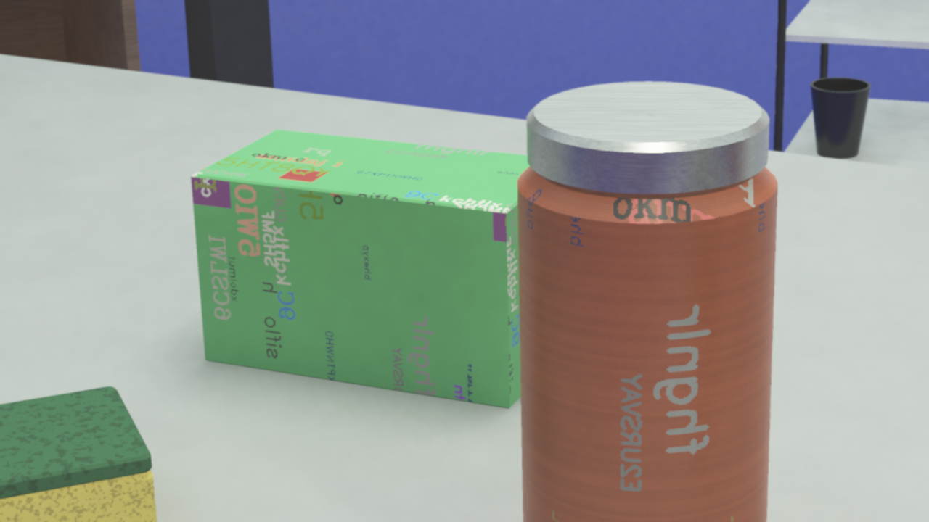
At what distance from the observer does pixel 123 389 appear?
721mm

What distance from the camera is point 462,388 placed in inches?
27.58

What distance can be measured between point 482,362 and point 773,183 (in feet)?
0.681

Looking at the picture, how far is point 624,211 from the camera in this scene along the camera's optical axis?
0.486 metres

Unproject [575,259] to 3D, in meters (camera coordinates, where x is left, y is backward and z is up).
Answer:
(-0.029, -0.494, 0.000)

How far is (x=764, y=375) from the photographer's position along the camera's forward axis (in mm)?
518

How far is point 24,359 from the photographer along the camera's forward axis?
75.2 centimetres

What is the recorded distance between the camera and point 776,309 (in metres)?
0.781

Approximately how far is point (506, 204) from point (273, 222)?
0.093 meters

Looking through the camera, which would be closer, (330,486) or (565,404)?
(565,404)

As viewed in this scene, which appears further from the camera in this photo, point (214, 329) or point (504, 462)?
point (214, 329)

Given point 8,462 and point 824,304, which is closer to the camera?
point 8,462

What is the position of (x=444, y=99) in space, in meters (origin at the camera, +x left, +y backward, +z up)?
(0.041, -3.862, 0.328)

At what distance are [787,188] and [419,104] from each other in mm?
2928

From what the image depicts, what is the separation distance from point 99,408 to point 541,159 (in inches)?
8.05

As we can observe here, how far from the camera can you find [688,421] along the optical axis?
503mm

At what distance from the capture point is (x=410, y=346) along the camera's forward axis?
0.704m
